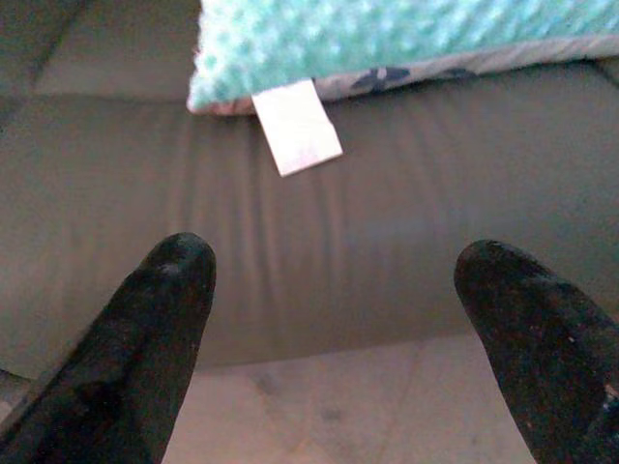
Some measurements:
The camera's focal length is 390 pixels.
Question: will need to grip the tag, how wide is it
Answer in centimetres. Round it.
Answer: approx. 5cm

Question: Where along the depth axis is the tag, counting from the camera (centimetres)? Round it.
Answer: approx. 28cm

